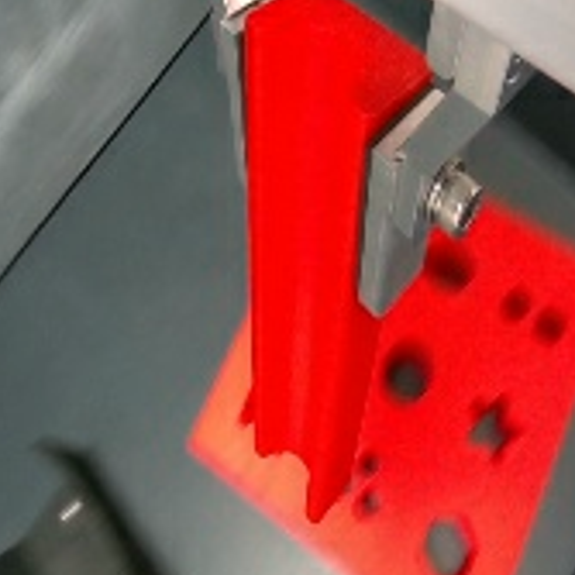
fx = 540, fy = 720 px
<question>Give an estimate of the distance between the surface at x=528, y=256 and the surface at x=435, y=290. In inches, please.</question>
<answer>about 2.8 inches</answer>
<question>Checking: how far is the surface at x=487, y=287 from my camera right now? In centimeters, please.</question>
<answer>about 39.0 centimeters</answer>
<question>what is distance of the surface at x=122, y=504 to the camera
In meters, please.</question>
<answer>about 0.453 meters</answer>
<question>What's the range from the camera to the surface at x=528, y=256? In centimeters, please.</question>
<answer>about 39.0 centimeters</answer>
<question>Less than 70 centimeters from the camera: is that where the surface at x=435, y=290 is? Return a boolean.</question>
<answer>true</answer>
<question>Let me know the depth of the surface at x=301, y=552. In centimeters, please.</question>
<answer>about 41.6 centimeters</answer>
